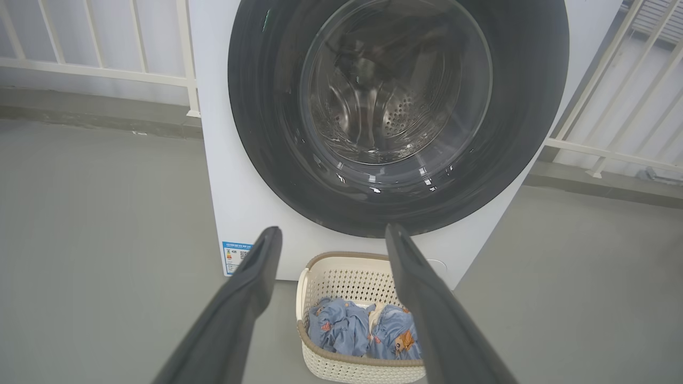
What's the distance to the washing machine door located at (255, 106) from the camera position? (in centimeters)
About 37.5 cm from the camera.
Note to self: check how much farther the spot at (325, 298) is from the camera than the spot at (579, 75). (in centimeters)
by 19.3 cm
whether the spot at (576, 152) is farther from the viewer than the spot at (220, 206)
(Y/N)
Y
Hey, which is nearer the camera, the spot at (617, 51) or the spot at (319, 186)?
The spot at (319, 186), by the look of it.
